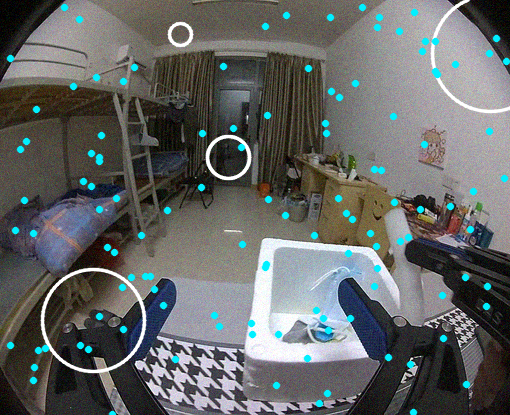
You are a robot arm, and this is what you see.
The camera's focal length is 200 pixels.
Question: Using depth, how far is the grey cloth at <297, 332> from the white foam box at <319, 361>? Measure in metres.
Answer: 0.146

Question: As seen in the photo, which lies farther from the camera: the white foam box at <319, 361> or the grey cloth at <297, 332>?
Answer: grey cloth

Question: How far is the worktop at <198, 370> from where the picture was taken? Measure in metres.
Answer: 0.220

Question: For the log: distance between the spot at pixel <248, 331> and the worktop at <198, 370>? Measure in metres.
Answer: 0.175

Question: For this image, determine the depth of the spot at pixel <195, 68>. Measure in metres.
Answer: 2.673

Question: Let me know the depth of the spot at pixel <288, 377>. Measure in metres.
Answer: 0.131

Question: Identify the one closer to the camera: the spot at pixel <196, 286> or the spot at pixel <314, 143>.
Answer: spot at pixel <196, 286>

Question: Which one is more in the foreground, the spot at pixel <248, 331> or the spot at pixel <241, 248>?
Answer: spot at pixel <248, 331>

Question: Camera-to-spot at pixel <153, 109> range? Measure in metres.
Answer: 2.217

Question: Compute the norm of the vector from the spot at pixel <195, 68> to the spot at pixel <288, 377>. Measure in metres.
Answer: 4.065

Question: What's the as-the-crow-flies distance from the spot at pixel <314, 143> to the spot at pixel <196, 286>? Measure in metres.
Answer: 3.582

